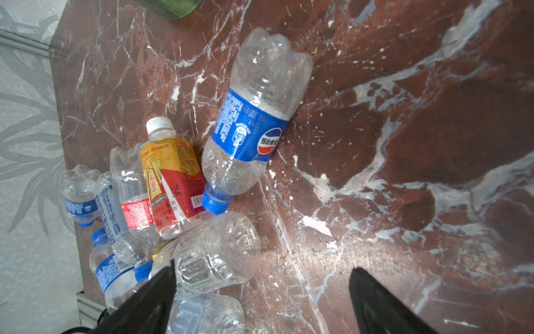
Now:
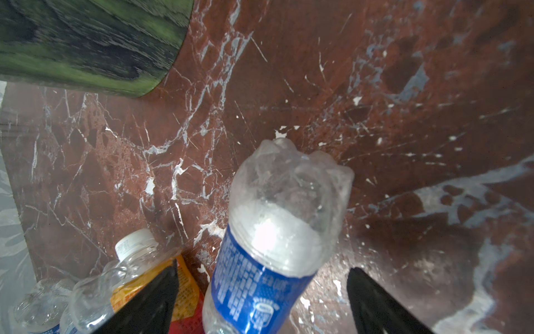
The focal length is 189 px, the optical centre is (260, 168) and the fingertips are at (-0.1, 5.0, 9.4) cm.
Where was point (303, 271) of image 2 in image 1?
[267, 109]
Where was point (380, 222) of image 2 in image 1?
[329, 111]
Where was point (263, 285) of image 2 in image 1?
[242, 113]
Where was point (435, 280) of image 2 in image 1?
[354, 149]
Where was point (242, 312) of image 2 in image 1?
[228, 135]
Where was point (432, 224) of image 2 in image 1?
[359, 110]
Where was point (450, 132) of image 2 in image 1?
[381, 45]
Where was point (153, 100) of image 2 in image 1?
[189, 22]
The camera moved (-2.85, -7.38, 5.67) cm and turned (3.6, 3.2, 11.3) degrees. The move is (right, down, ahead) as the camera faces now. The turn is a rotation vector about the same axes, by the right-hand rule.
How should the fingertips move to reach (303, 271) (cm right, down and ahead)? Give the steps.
In image 1: (267, 109)
Lens distortion: small, but non-square pixels can throw off triangulation
Depth by eye: about 8.3 cm
Right of the camera: about 1.9 cm
Down from the camera: about 4.3 cm
From the fingertips = (right, down, depth) - fingertips = (1.9, 4.3, 8.3) - (-0.1, 5.0, 9.4) = (2.0, -0.7, -1.1) cm
Between the fingers? maybe
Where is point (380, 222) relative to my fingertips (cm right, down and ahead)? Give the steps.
In image 1: (329, 111)
Lens distortion: small
Corrected for the turn = (329, 111) rotated by (-3.6, -3.2, -11.3) degrees = (305, 114)
Parallax in y = 114 - 222 = -108 px
Pixels from centre = 114 - 168 = -54 px
Depth = (focal length * move down - pixels from centre * move ahead) / parallax = (189 * (-7.38) - (-54) * 5.67) / (-108) = (-1394.82 - (-306.18)) / (-108) = -1088.64 / (-108) = 10.1 cm
Right of the camera: about 6.5 cm
Down from the camera: about 2.7 cm
From the fingertips = (right, down, depth) - fingertips = (6.5, 2.7, 10.1) - (-0.1, 5.0, 9.4) = (6.6, -2.3, 0.7) cm
Between the fingers? no
